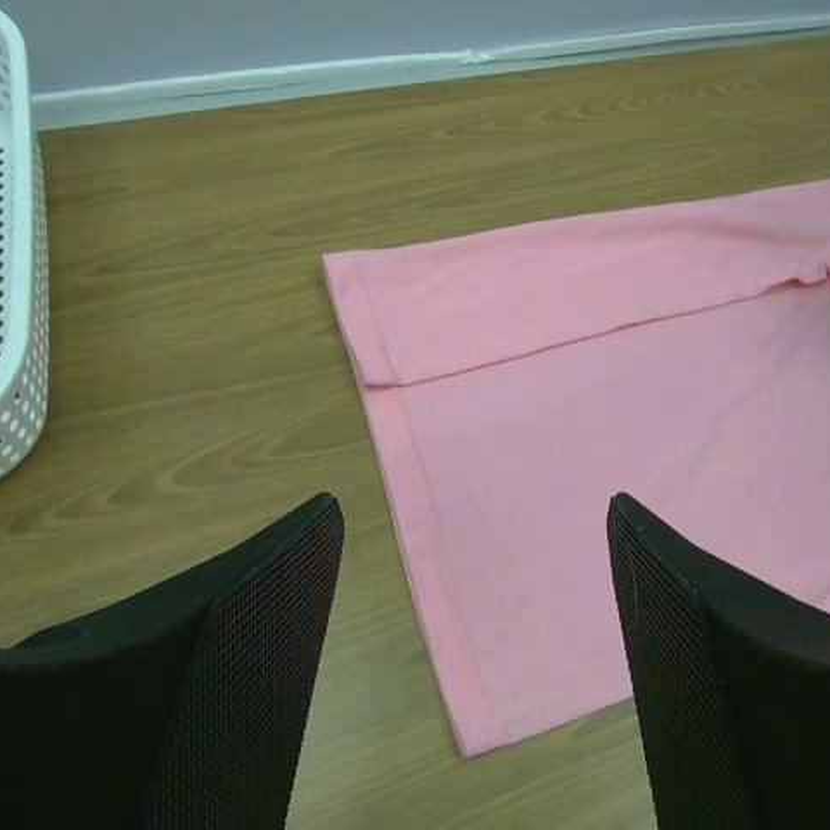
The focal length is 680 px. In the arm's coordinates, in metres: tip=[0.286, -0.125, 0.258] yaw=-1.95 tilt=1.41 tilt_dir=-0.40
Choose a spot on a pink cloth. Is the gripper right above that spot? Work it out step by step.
Pink cloth: at (742, 362)
Going straight down, the gripper lands at: (424, 681)
Offset right in the picture ≈ 0.220 m
Offset up in the picture ≈ 0.222 m
Picture right, in the arm's axes = (cos(yaw), sin(yaw)) = (cos(-1.95), sin(-1.95)) = (-0.370, -0.929)
Picture up, in the arm's axes = (-sin(yaw), cos(yaw)) = (0.929, -0.370)
Move = offset right * picture right + offset up * picture up = 0.220 * (-0.370, -0.929) + 0.222 * (0.929, -0.370) = (0.125, -0.287) m
Goal = tip + move = (0.286, -0.125) + (0.125, -0.287) = (0.411, -0.412) m
Distance to move = sqrt(0.125^2 + (-0.287)^2) = 0.313 m
Lined up (within 0.02 m)? 0.313 >= 0.02, so no
